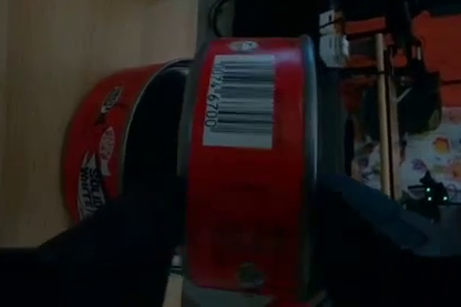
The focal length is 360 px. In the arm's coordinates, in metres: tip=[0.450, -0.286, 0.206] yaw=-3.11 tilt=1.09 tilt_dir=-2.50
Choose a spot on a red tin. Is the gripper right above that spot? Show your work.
Red tin: at (251, 152)
Spot straight below the gripper: (89, 170)
Error right in the picture ≈ -0.021 m, ignoring height (the point only appears right of the landing spot because of the viewpoint)
Error up in the picture ≈ 0.004 m
Picture right, in the arm's axes = (cos(yaw), sin(yaw)) = (cos(-3.11), sin(-3.11)) = (-1.000, -0.032)
Picture up, in the arm's axes = (-sin(yaw), cos(yaw)) = (0.032, -1.000)
Move = error right × picture right + error up × picture up = -0.021 × (-1.000, -0.032) + 0.004 × (0.032, -1.000) = (0.021, -0.003) m
Target = tip + move = (0.450, -0.286) + (0.021, -0.003) = (0.471, -0.289) m
Length of the move = √(0.021² + (-0.003)²) = 0.021 m
Lined up (within 0.02 m)? 0.021 ≥ 0.02, so no
